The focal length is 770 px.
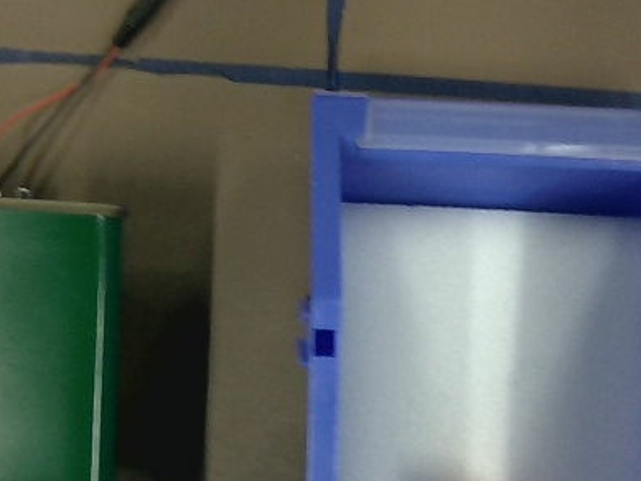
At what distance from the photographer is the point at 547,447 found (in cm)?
39.9

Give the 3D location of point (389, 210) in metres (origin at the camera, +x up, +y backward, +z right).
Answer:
(0.016, -0.398, 0.036)

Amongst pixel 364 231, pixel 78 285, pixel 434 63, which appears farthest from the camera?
pixel 434 63

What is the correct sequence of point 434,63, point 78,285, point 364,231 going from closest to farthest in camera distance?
1. point 78,285
2. point 364,231
3. point 434,63

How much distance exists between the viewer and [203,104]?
419mm

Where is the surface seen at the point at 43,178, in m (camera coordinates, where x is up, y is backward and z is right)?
(0.033, -0.415, -0.150)

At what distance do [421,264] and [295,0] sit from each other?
15.8 centimetres

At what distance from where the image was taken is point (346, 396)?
0.395m

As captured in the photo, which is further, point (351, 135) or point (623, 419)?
point (623, 419)

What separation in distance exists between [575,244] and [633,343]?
0.198ft

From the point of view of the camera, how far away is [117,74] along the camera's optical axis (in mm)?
417

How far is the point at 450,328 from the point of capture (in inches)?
15.68

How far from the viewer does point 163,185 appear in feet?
1.371

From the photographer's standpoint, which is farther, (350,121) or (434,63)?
(434,63)

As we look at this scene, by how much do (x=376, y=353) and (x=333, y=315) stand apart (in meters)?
0.118

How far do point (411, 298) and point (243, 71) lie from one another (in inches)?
6.00

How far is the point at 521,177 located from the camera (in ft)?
1.224

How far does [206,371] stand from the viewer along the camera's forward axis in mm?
418

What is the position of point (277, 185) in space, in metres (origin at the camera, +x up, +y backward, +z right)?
(0.030, -0.420, -0.023)

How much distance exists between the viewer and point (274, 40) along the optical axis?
1.380 ft

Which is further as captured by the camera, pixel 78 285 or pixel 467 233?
pixel 467 233

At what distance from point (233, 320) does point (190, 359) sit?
0.032 metres

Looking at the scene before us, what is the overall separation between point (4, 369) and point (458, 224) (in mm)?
233
